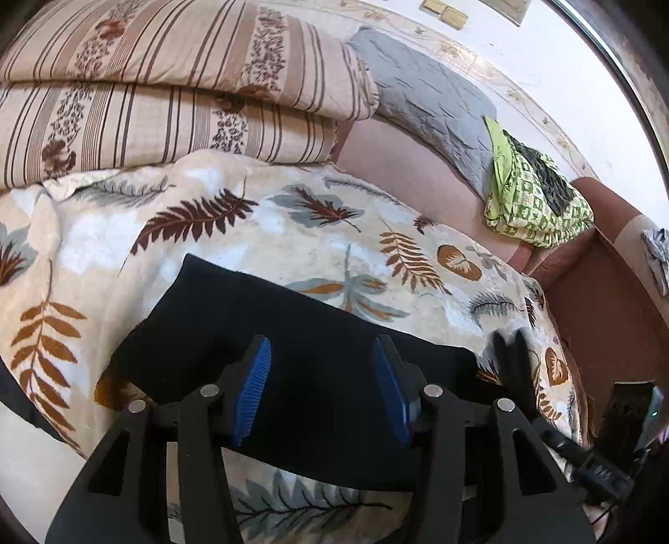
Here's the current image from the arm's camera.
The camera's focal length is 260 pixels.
**how far apart the spot at pixel 244,322 and the spot at pixel 437,270
(a) 174mm
(b) 356mm**
b

**Can you estimate how far the spot at pixel 301,479 is from the spot at pixel 331,391?
(a) 73mm
(b) 118mm**
a

**The spot at pixel 149,301 or the spot at pixel 437,270, which one's closer?
(a) the spot at pixel 437,270
(b) the spot at pixel 149,301**
b

